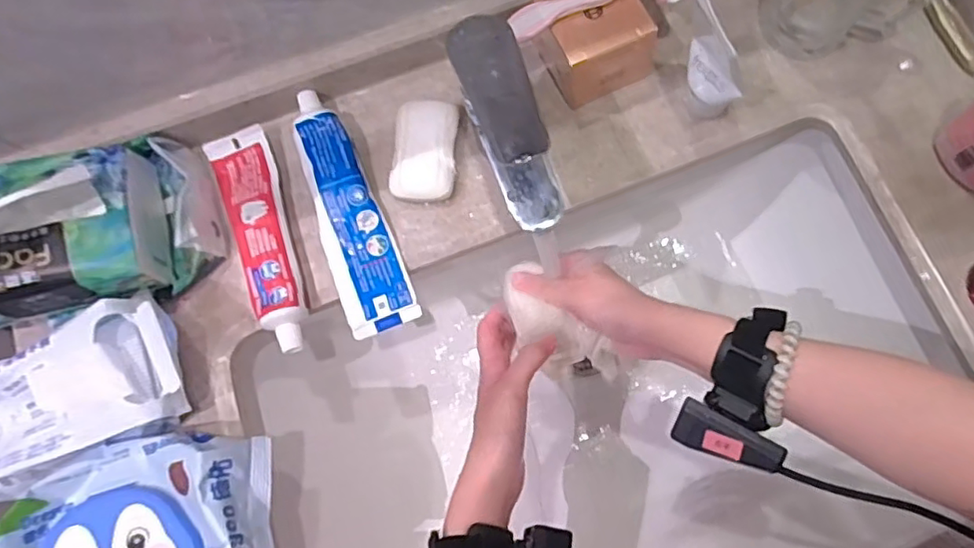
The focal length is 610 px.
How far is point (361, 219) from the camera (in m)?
0.450
